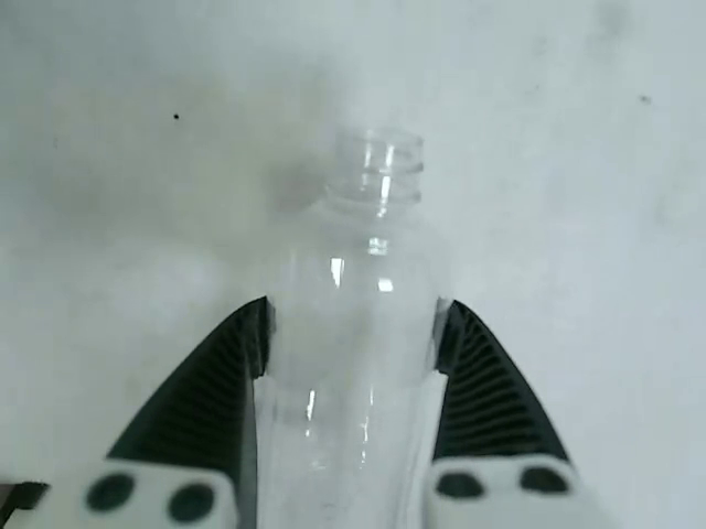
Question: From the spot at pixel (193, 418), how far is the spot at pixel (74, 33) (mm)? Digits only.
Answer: 98

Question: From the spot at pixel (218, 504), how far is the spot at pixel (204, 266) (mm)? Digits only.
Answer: 85

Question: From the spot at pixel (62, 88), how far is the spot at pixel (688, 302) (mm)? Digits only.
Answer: 190

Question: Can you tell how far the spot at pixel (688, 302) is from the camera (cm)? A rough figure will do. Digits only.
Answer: 16

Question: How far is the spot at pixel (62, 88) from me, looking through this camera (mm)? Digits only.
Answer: 126

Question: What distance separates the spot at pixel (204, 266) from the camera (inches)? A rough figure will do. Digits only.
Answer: 6

